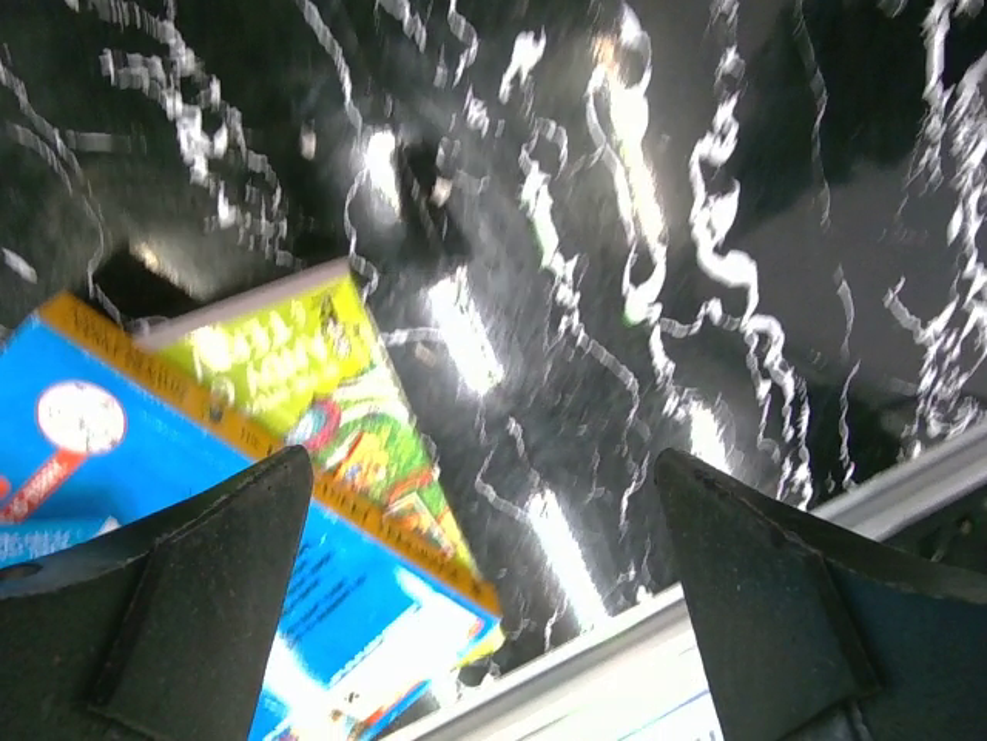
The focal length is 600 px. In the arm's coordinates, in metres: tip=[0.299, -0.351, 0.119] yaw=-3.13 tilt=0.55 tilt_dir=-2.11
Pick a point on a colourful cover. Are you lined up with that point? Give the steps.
Colourful cover: at (111, 433)
Where the gripper would land: (411, 325)
Offset right in the picture ≈ -0.100 m
Offset up in the picture ≈ -0.011 m
Picture right, in the arm's axes = (cos(yaw), sin(yaw)) = (cos(-3.13), sin(-3.13)) = (-1.000, -0.012)
Picture up, in the arm's axes = (-sin(yaw), cos(yaw)) = (0.012, -1.000)
Move = offset right × picture right + offset up × picture up = -0.100 × (-1.000, -0.012) + (-0.011) × (0.012, -1.000) = (0.100, 0.012) m
Goal = tip + move = (0.299, -0.351) + (0.100, 0.012) = (0.399, -0.339) m
Distance to move = √(0.100² + 0.012²) = 0.101 m
Lined up (within 0.02 m)? 0.101 ≥ 0.02, so no
